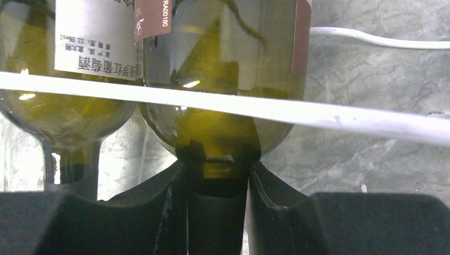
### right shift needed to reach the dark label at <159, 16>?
no

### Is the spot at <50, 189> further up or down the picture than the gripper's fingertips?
down

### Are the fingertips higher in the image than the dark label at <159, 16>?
no

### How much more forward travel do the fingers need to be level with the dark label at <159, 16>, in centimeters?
approx. 0.6 cm

